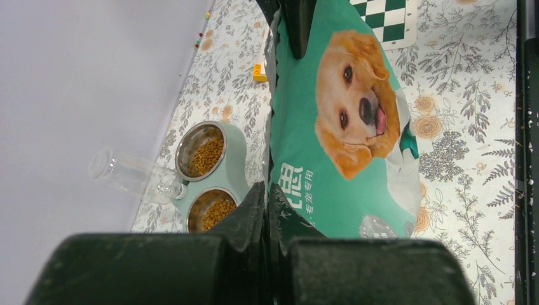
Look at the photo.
In the approach direction, what's the distance between the fingertips and the teal bag located at x=343, y=144?
5.5 centimetres

How much approach distance remains between the fingertips and the pet food located at x=223, y=206?
17.9 centimetres

Compute the lateral displacement of the pet food located at x=223, y=206 from the center of the fingertips.
8.8 centimetres left

How far must I translate sideways so my jaws align with the teal bag located at x=343, y=144?
5.6 centimetres right

